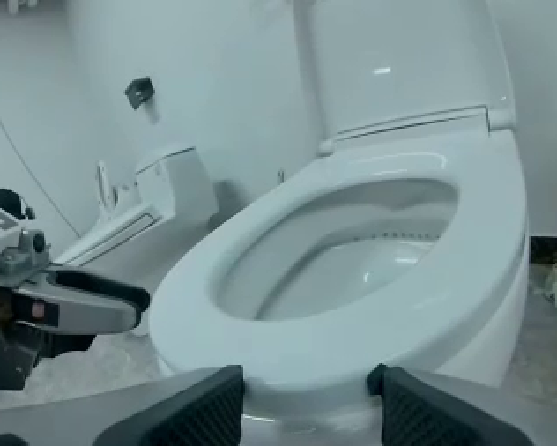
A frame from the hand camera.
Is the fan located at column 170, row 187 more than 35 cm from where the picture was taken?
This image doesn't seem to have a fan in it.
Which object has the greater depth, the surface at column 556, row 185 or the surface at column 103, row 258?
That's the surface at column 103, row 258.
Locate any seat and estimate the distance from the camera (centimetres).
column 222, row 291, 25.5 cm
